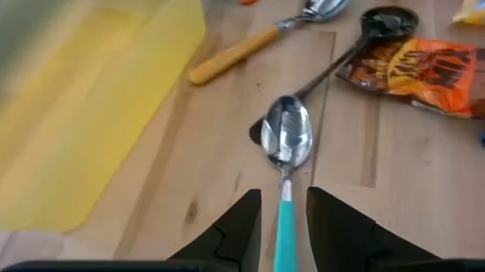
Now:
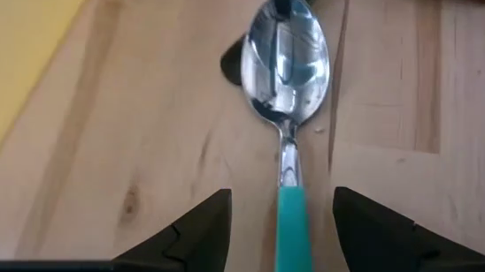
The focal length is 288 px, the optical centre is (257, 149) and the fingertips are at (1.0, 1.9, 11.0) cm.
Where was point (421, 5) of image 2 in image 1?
[369, 103]
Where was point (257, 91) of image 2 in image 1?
[269, 148]
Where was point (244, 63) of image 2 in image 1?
[263, 132]
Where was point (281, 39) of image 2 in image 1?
[284, 121]
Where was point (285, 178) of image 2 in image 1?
[284, 197]
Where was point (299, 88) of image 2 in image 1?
[293, 148]
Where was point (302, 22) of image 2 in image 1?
[296, 114]
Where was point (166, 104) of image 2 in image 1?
[215, 154]
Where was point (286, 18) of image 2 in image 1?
[287, 112]
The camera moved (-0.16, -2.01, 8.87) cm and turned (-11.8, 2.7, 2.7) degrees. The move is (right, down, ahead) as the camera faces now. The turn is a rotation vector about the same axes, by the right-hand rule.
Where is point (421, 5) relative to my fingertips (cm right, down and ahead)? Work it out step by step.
In image 1: (369, 103)
Lens distortion: small
Without the rotation = (369, 103) rotated by (11.8, -2.7, -2.7) degrees = (356, 35)
Shift in x = 356 − 421 = -65 px
Pixels from centre = 356 − 257 = 99 px
Depth = (focal length × move right − pixels from centre × move ahead) / shift = (288 × (-0.16) − 99 × 8.87) / (-65) = (-46.08 − 878.13) / (-65) = -924.21 / (-65) = 14.2 cm
Right of the camera ≈ 8.2 cm
Down from the camera ≈ -7.2 cm
Offset = (right, down, depth) − fingertips = (8.2, -7.2, 14.2) − (1.0, 1.9, 11.0) = (7.2, -9.1, 3.2) cm
Between the fingers? no
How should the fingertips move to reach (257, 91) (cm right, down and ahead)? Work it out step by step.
In image 1: (269, 148)
Lens distortion: small
Without the rotation = (269, 148) rotated by (11.8, -2.7, -2.7) degrees = (254, 88)
Shift in x = 254 − 257 = -3 px, too small to triangulate
Depth by eye ≈ 12.2 cm
Right of the camera = (x − centre x) × depth / focal length = (257 − 257) × 12.2 / 288 = 0.0 cm
Down from the camera = (y − centre y) × depth / focal length = (91 − 149) × 12.2 / 288 = -2.5 cm
Offset = (right, down, depth) − fingertips = (0.0, -2.5, 12.2) − (1.0, 1.9, 11.0) = (-1.0, -4.4, 1.2) cm
Between the fingers? no
